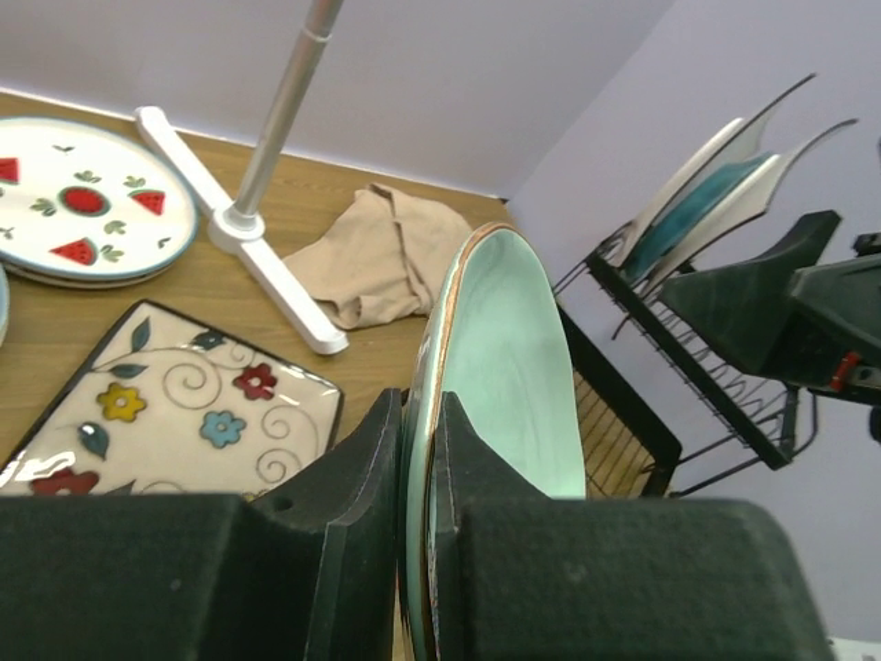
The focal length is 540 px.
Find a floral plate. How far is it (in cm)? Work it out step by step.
Pixel: (175, 406)
Edges: (57, 396), (341, 401)
Size in pixels = sqrt((341 - 57)**2 + (401 - 396)**2) = 284 px
True size ~ 23.4 cm
Depth = focal length * true size / size in pixels = 540 * 23.4 / 284 = 44.5 cm
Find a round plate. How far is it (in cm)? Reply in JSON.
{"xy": [97, 210], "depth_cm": 51.6}
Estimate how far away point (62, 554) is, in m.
0.031
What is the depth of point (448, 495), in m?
0.079
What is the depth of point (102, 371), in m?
0.433
